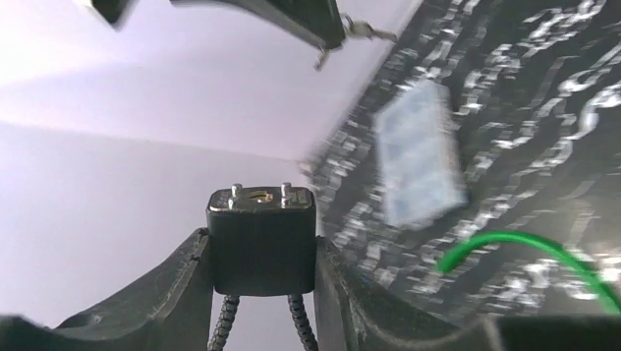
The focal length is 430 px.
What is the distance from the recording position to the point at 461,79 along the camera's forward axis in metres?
0.65

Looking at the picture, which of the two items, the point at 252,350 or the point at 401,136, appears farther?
the point at 252,350

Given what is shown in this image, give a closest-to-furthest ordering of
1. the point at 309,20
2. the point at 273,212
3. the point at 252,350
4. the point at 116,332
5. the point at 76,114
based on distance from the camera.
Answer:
the point at 116,332 < the point at 273,212 < the point at 309,20 < the point at 252,350 < the point at 76,114

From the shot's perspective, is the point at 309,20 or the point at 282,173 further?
the point at 282,173

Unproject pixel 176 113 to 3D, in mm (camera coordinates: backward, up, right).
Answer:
(-947, 140, -305)

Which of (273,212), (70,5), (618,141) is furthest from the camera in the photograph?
(70,5)

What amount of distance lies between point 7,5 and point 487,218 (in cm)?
82.9

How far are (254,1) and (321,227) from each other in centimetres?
79.8

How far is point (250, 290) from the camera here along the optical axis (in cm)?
13.1

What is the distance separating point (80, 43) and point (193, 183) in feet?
1.23

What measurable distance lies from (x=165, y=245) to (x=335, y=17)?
0.73 metres

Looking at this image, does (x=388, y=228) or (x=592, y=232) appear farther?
(x=388, y=228)

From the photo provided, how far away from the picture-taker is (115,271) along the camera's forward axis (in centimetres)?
78.5

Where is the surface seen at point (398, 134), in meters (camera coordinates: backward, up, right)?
(-0.714, 0.067, 0.142)

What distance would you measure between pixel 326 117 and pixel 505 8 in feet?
1.67

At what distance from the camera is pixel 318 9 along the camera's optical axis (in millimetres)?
243

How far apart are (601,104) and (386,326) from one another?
500 millimetres

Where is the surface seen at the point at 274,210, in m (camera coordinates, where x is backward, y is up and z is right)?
(-0.124, -0.010, -0.011)

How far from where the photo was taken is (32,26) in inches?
28.29

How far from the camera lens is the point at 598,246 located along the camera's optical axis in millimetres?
452

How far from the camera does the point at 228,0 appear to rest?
0.851 ft

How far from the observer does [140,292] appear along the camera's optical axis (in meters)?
0.09

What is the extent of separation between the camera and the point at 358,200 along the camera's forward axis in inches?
34.43
